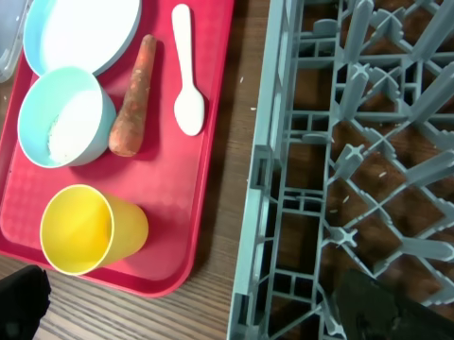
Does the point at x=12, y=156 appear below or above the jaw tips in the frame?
Above.

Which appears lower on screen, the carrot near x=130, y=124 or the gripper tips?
The gripper tips.

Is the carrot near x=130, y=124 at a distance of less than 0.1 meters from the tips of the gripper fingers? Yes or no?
No.

